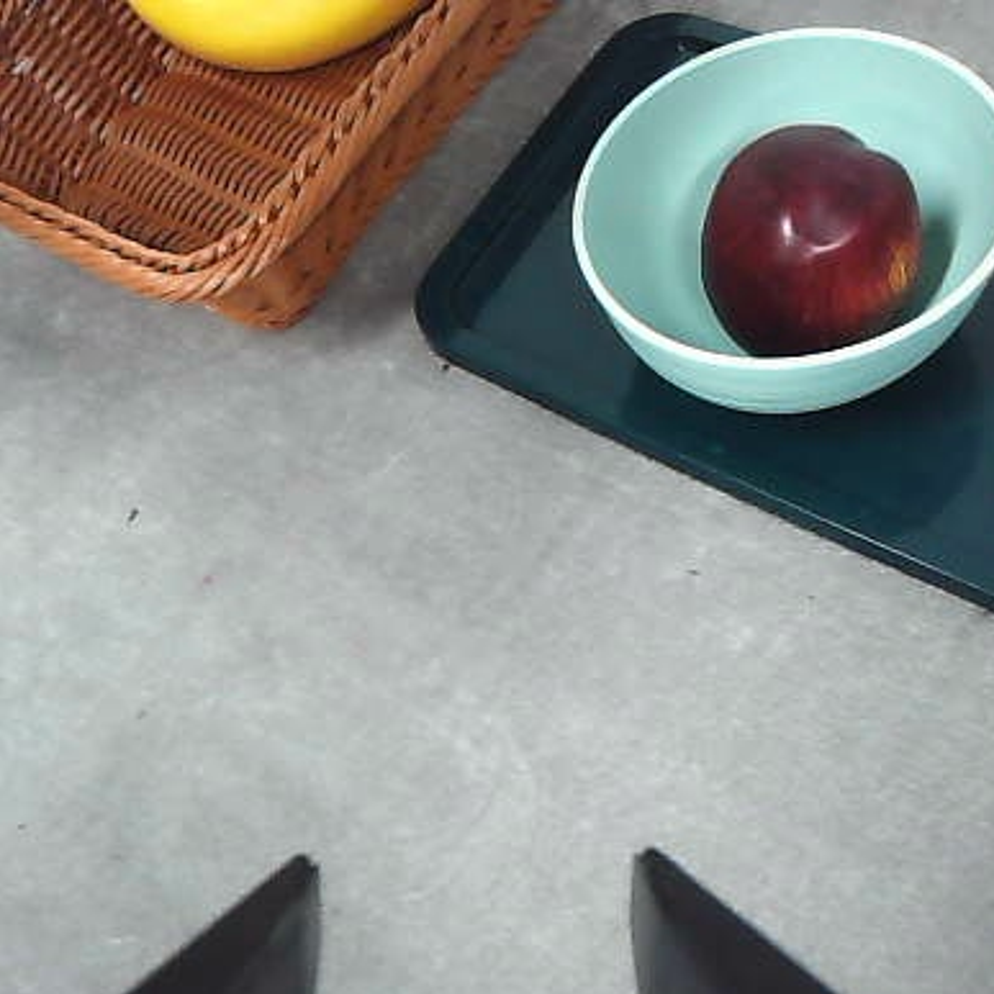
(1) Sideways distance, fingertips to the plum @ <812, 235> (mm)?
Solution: Should be 92mm right.
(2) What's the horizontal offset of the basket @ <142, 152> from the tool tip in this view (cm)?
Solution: Probably 13.3cm left.
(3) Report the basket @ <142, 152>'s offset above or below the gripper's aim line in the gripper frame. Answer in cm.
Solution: Go 7.6cm up.
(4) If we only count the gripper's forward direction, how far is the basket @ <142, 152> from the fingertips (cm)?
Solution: Roughly 40.5cm.
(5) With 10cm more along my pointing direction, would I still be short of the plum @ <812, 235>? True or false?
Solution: True.
